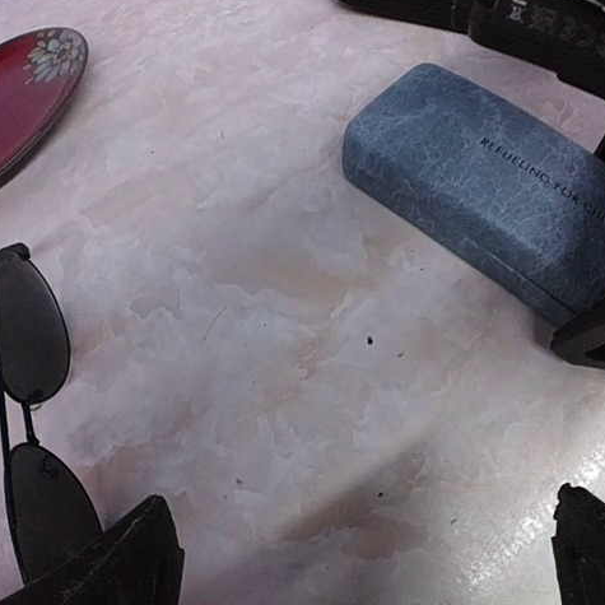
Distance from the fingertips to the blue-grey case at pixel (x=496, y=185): 12.4cm.
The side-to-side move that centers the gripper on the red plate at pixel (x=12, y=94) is 23.1cm left.
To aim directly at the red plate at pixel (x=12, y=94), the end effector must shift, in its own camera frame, up.
